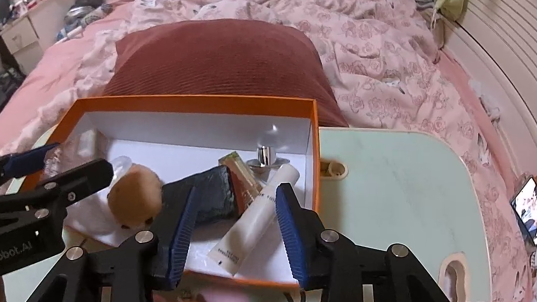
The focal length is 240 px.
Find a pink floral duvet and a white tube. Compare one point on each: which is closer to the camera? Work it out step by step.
Pink floral duvet: pixel (376, 46), depth: about 41.5 cm
White tube: pixel (243, 235), depth: about 13.8 cm
Depths: 13.8 < 41.5
Closer to the camera: white tube
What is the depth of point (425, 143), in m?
0.20
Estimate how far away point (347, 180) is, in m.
0.19
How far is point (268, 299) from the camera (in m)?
0.14
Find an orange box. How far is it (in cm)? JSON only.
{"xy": [181, 136], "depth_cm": 22.8}
